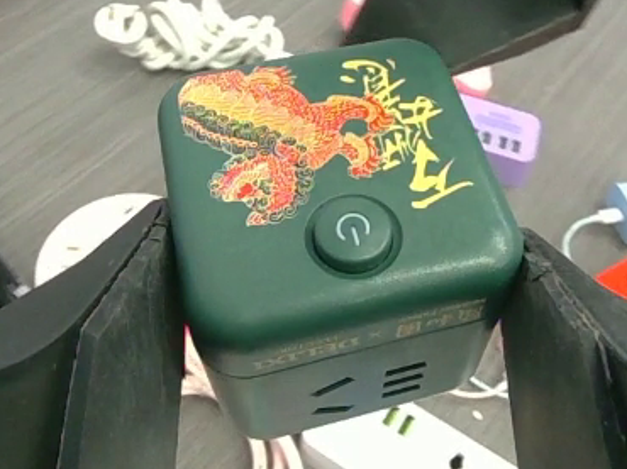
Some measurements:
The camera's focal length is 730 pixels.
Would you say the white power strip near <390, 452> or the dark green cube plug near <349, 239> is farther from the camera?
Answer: It would be the white power strip.
